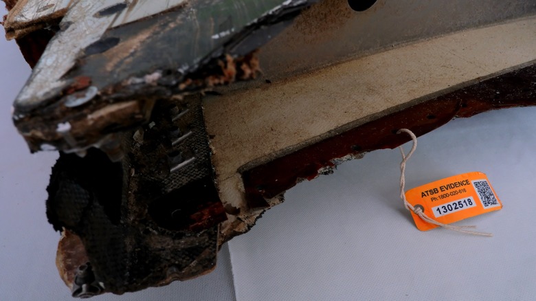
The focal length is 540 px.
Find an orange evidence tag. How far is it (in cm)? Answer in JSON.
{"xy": [453, 199], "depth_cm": 55.0}
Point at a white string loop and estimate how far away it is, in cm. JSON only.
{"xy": [418, 208], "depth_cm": 53.6}
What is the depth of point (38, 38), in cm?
55.3
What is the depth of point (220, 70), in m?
0.344
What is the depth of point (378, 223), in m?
0.551
